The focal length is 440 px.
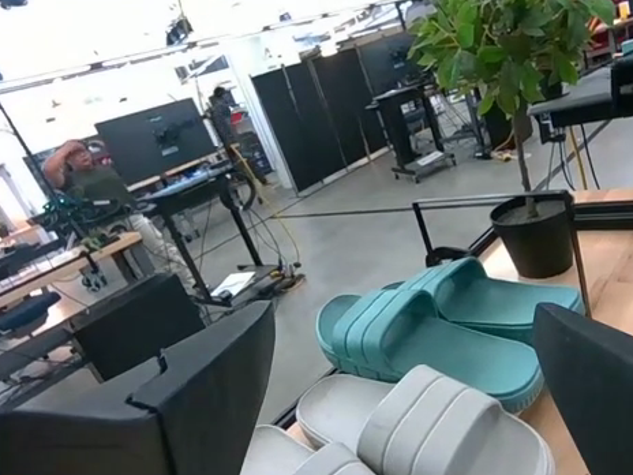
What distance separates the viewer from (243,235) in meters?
3.587

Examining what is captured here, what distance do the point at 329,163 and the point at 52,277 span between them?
360.0 centimetres

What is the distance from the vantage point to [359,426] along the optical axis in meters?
0.392

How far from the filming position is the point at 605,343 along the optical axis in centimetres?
7.5

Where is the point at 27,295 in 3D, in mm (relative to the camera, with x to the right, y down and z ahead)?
(-1757, 358, 2902)

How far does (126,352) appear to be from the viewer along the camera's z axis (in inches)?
99.26

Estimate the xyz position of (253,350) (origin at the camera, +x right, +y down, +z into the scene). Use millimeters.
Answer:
(-13, 23, 92)

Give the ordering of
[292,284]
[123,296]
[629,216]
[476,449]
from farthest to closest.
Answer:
1. [292,284]
2. [123,296]
3. [629,216]
4. [476,449]

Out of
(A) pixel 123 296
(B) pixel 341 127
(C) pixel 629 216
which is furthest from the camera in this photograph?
(B) pixel 341 127

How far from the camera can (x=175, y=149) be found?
316.5 cm

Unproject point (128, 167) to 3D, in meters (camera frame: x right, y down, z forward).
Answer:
(-1.207, -0.456, 3.025)

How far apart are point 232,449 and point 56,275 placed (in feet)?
9.904

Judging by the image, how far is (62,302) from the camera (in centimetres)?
299.5

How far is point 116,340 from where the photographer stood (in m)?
2.503

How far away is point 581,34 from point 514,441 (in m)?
0.435

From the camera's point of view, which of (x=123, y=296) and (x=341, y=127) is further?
(x=341, y=127)

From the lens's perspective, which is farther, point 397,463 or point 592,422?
point 397,463

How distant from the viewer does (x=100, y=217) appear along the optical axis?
120.88 inches

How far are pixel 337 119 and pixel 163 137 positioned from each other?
291.0 centimetres

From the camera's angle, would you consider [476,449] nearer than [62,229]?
Yes

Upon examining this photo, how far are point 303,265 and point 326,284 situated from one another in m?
0.554

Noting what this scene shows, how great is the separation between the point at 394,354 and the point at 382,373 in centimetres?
2.4

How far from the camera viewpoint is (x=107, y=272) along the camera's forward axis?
2.981m
